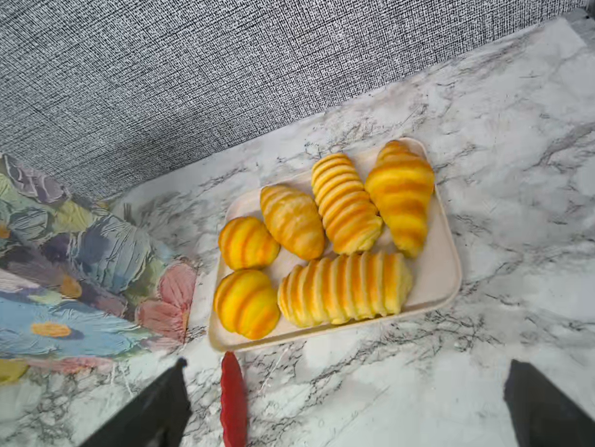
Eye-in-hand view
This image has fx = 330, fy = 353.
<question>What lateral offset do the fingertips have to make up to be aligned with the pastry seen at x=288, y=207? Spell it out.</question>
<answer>Left seven centimetres.</answer>
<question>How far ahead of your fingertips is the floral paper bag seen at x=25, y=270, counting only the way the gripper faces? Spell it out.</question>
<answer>Sixteen centimetres.</answer>
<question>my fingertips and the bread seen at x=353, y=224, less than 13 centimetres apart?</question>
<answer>Nope.</answer>
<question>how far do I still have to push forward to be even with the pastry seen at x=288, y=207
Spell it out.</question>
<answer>Thirty centimetres.</answer>
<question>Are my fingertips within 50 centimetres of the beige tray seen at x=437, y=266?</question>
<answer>Yep.</answer>
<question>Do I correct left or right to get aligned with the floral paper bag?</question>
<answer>Left.</answer>
